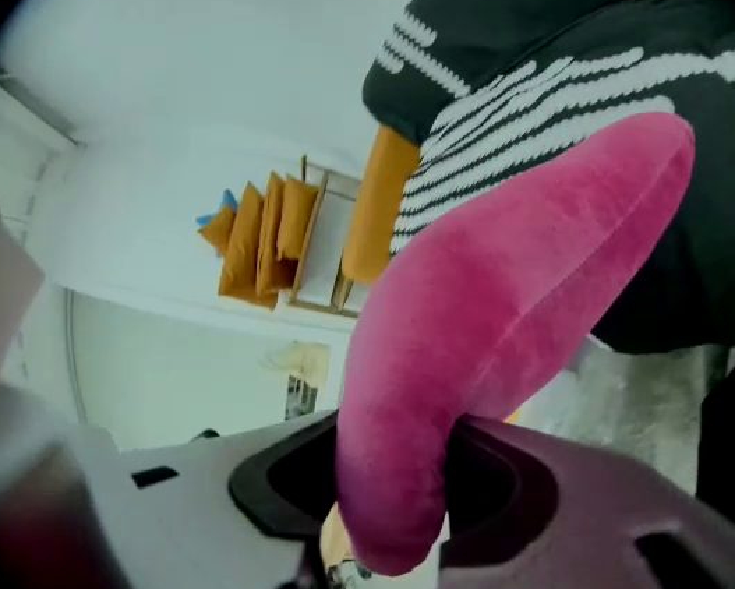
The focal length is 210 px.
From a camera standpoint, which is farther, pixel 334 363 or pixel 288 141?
pixel 334 363

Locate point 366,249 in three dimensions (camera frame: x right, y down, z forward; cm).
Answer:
(-0.5, -13.4, 61.8)

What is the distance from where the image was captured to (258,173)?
1.06m

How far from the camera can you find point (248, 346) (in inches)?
47.97

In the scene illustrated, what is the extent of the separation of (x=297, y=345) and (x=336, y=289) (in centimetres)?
43.5

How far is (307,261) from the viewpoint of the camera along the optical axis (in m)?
1.21

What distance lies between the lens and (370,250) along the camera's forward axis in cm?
62.1

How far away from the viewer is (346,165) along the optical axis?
1.11 m

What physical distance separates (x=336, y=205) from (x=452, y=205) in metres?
0.93

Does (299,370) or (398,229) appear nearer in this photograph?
(398,229)

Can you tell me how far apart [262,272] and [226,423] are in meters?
1.19

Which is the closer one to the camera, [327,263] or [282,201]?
[282,201]

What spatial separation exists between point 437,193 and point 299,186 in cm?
63.7

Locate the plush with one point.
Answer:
[501, 307]

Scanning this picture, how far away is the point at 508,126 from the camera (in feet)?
0.91

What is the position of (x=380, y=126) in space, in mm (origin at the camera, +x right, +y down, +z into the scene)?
(29, -597, 645)

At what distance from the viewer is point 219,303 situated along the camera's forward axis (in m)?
1.11

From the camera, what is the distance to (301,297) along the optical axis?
1228 mm
